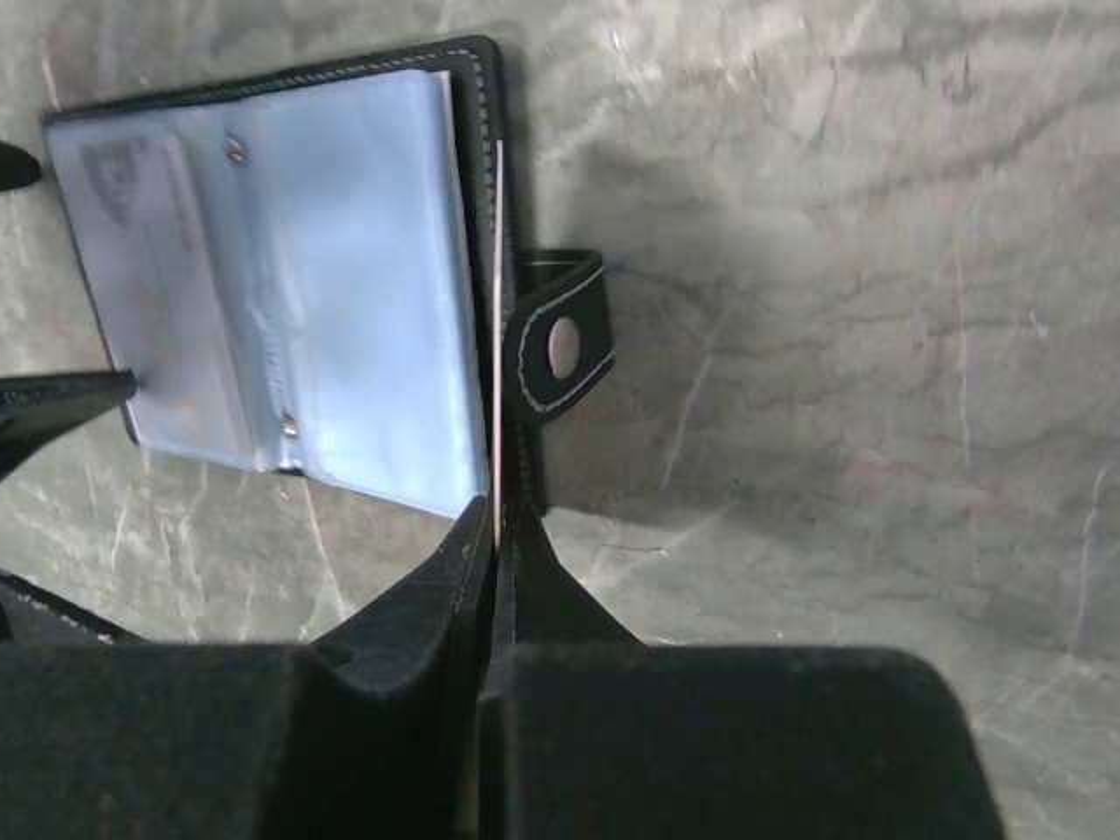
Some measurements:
Query: What would you say the width of the card holder is? Reply in plain English.
Result: Side to side, the width of the card holder is about 100 mm.
